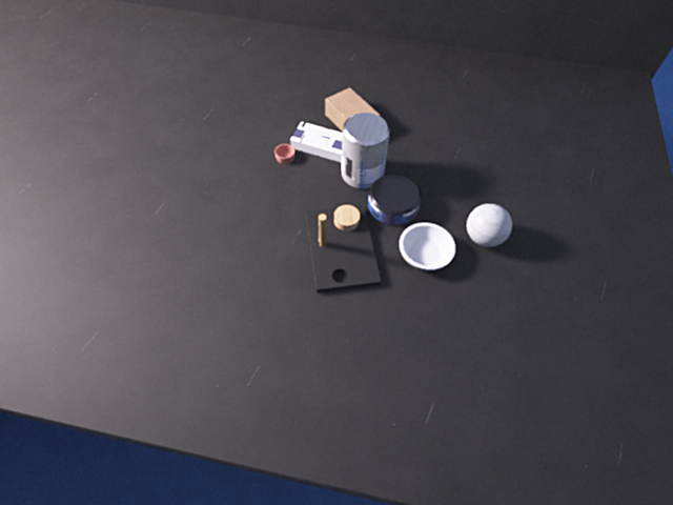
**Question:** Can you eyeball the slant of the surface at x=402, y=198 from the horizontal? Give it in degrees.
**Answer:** around 0 deg

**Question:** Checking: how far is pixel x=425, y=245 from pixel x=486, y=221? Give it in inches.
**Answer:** around 4.0 inches

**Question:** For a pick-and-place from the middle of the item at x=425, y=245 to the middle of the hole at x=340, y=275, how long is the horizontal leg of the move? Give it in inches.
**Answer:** around 5.6 inches

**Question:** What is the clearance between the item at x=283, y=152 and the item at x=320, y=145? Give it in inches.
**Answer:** around 0.3 inches

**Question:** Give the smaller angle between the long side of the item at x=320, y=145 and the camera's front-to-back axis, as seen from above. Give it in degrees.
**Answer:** around 70 deg

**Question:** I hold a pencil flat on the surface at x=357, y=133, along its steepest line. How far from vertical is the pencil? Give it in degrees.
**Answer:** around 89 deg

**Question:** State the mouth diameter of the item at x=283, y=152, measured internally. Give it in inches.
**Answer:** around 1.3 inches

